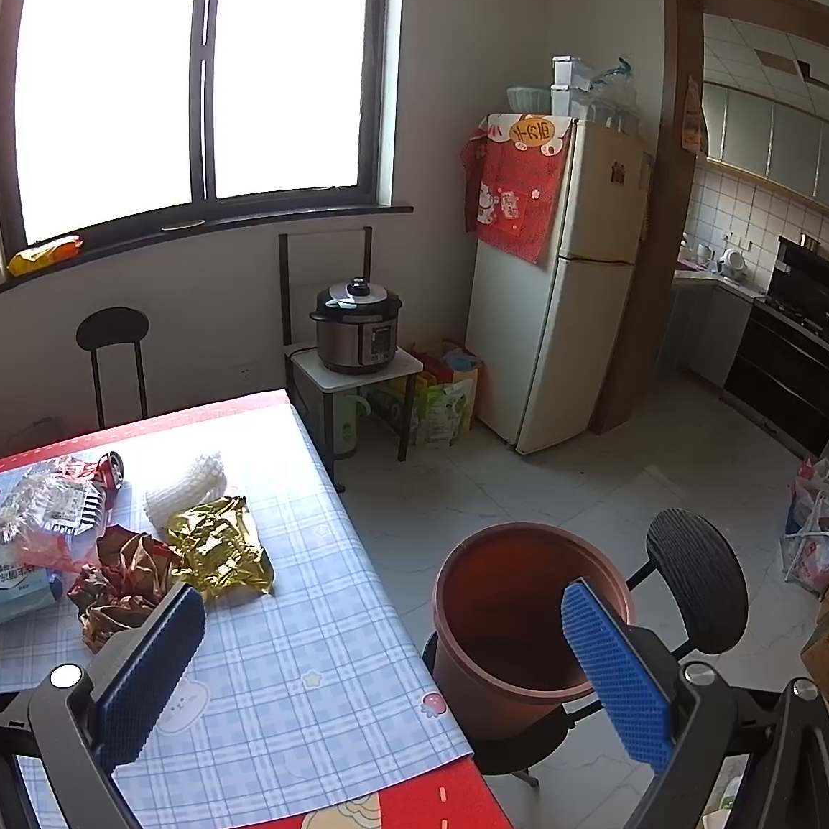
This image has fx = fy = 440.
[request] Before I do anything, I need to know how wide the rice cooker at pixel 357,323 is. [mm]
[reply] Looks like 262 millimetres.
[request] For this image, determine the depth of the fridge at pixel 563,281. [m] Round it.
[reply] Looks like 1.33 metres.
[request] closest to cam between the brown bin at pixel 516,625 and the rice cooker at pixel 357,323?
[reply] The brown bin is closer.
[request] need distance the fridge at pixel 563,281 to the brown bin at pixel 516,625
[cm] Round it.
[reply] Straight line: 118 centimetres.
